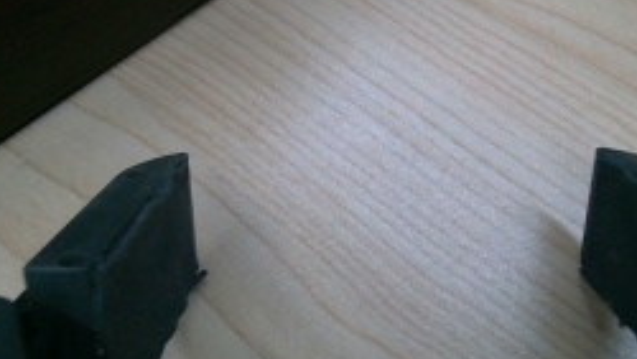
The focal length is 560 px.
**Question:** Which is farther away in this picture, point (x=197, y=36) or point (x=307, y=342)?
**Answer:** point (x=197, y=36)

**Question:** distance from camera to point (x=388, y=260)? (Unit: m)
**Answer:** 0.104 m

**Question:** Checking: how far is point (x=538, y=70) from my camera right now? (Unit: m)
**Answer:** 0.121 m

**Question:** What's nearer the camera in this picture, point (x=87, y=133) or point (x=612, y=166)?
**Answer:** point (x=612, y=166)

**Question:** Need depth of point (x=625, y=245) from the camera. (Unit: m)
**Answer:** 0.077 m

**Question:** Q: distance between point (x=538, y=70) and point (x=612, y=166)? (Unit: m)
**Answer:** 0.049 m

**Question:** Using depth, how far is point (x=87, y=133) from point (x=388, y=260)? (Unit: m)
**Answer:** 0.069 m

